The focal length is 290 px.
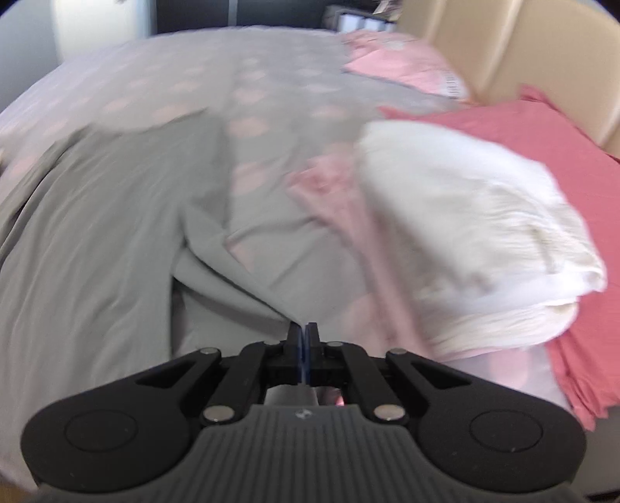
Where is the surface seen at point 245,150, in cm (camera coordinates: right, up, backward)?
(-8.8, 15.8, -39.1)

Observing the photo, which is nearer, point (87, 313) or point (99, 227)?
point (87, 313)

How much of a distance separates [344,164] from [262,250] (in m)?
0.147

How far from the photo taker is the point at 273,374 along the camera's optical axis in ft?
0.299

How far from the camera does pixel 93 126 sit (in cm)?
43.7

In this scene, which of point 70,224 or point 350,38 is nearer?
point 70,224

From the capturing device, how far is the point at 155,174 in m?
0.351

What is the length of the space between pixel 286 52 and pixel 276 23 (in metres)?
1.614

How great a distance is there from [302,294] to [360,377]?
192 mm

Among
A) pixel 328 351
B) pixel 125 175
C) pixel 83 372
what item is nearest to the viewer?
pixel 328 351

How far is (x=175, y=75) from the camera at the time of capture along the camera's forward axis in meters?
0.597

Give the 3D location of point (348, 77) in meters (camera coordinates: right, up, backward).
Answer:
(0.105, 0.459, -0.621)

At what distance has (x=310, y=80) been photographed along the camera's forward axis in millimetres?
587

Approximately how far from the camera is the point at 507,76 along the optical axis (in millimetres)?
559

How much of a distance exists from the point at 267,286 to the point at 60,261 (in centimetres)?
26.1

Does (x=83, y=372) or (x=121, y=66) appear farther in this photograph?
(x=121, y=66)

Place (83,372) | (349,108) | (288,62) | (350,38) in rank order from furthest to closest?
(350,38)
(288,62)
(349,108)
(83,372)

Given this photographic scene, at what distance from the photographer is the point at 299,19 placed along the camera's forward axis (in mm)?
1717

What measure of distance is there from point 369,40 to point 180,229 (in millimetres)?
911

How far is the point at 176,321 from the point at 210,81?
0.584 metres

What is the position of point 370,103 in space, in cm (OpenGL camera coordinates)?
(13.1, 32.6, -53.1)

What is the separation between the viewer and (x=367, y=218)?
0.911ft

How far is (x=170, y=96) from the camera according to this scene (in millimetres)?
510
